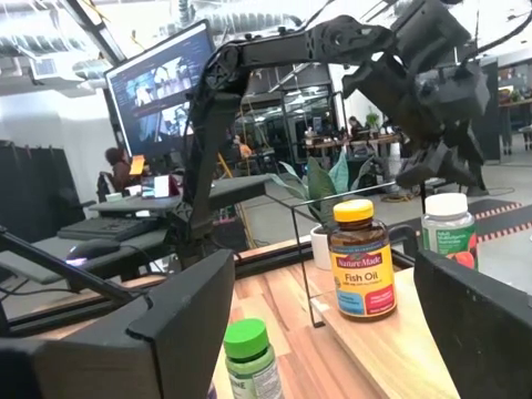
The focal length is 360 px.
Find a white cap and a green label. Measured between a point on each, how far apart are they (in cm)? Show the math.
White cap: at (443, 204), depth ≈ 45.1 cm
Green label: at (453, 243), depth ≈ 44.2 cm
Offset in the image plane ≈ 4.9 cm
Depth offset = 45.1 − 44.2 = 0.9 cm
Total distance = √(offset in the image plane² + depth offset²) = √(4.9² + 0.9²) = 5.0 cm
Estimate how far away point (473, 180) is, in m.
0.479
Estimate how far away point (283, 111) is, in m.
4.782
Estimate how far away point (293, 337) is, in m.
0.502
